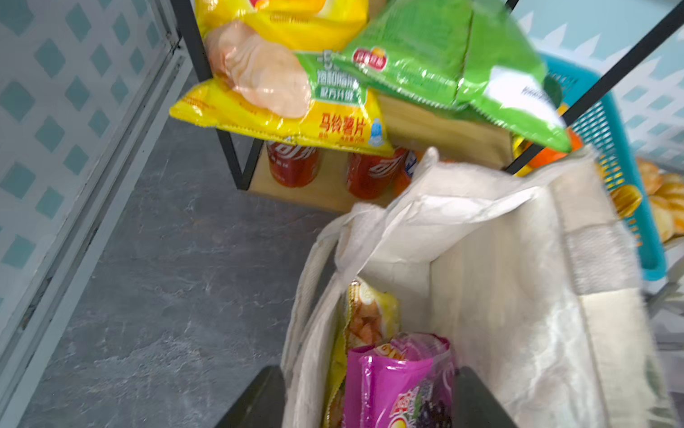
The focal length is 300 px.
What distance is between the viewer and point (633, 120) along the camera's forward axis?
0.568 meters

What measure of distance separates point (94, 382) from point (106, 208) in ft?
0.649

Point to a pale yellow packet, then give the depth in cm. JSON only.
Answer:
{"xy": [367, 318], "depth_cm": 28.7}

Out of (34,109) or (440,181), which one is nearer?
(440,181)

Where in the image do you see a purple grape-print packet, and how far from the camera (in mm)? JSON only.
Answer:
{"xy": [396, 410], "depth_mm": 215}

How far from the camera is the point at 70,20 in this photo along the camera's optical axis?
383mm

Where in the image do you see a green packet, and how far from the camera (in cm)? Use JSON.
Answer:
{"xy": [443, 54], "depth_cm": 20.1}

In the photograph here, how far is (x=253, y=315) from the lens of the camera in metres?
0.367

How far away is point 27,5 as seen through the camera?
13.16 inches

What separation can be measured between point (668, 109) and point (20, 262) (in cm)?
104.4

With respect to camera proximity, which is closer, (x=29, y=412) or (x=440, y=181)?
(x=440, y=181)

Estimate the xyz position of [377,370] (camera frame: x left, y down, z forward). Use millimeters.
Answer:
(-26, 105, 216)

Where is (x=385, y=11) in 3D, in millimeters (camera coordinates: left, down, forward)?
(-32, -137, 217)

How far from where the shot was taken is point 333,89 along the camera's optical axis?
0.777ft

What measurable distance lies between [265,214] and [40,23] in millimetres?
298

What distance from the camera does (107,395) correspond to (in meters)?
0.322

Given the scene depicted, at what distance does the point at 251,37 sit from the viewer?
0.230m

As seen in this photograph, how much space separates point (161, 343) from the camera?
1.130ft

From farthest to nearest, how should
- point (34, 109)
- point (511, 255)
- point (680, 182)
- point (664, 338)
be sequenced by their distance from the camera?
point (680, 182)
point (664, 338)
point (34, 109)
point (511, 255)

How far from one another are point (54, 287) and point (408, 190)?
1.402 ft
